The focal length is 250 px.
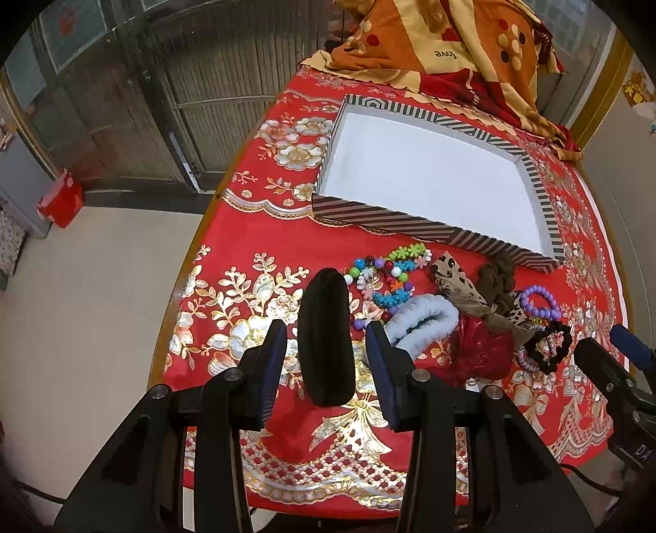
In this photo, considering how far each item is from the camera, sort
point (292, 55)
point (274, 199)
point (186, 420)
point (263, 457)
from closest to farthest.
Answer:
point (186, 420)
point (263, 457)
point (274, 199)
point (292, 55)

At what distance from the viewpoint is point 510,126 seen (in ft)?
1.313

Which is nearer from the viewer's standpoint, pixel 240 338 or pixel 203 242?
pixel 240 338

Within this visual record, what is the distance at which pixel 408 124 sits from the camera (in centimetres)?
34.5

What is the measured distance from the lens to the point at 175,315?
0.209 m

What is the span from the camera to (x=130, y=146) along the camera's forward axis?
0.925 m

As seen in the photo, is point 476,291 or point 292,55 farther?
point 292,55

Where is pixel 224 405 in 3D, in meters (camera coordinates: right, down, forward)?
(-0.030, 0.041, 0.064)

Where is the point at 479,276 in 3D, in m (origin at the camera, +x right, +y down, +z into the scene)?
(0.166, 0.009, 0.235)

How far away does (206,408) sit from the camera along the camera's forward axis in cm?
6.1

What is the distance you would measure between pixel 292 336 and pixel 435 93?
53.5 cm

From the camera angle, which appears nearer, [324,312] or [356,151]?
[324,312]

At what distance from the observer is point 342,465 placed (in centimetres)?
16.8

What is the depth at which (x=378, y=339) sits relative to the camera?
10.2cm

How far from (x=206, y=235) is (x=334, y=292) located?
0.150 meters

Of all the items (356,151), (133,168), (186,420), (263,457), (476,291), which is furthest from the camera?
(133,168)

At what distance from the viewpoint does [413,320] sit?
18.0 cm

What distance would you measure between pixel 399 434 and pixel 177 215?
1.483 metres

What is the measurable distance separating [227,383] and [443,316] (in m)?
0.165

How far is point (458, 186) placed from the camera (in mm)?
295

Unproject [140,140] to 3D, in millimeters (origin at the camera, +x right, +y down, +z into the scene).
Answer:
(-927, -639, 893)

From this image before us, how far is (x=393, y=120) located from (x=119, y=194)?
73.88 inches
